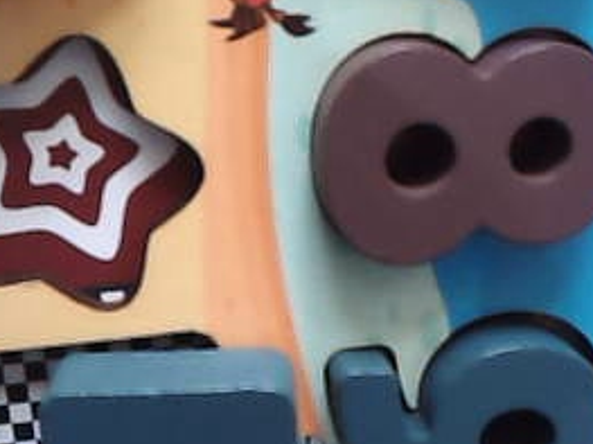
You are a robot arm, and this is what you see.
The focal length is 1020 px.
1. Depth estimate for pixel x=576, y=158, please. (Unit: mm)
131mm
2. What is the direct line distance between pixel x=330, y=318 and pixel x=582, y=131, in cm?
4.0cm
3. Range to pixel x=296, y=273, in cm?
13.7cm
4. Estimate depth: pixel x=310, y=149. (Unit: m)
0.133m
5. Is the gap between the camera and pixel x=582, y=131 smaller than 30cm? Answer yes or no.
yes
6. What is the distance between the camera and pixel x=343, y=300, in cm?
13.9cm
